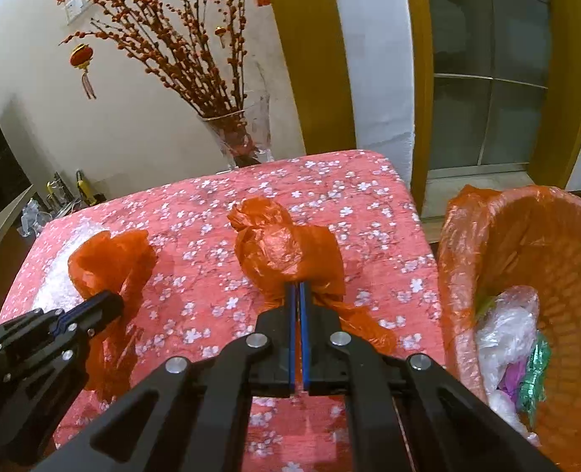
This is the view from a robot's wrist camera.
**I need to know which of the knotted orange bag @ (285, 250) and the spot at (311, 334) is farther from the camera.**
the knotted orange bag @ (285, 250)

